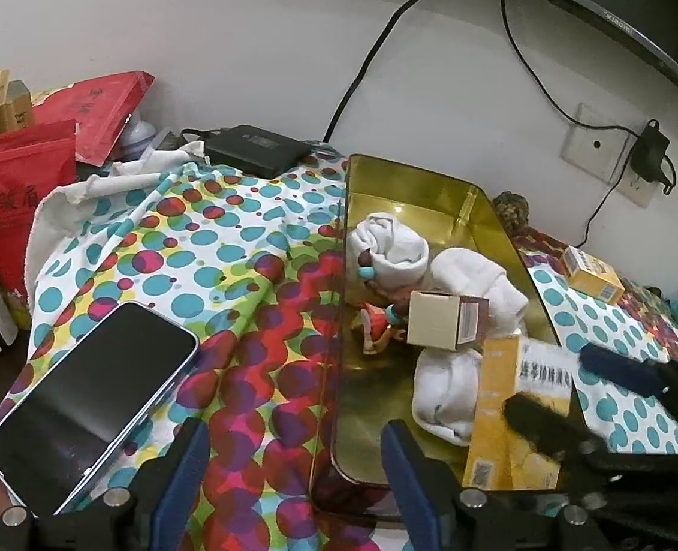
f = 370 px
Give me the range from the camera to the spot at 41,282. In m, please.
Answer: 0.25 m
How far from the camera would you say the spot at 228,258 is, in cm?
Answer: 29 cm
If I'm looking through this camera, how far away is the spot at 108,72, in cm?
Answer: 45 cm
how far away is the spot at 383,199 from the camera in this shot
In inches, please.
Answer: 16 in
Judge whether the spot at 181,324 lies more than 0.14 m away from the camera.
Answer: yes
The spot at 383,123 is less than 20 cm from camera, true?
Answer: no
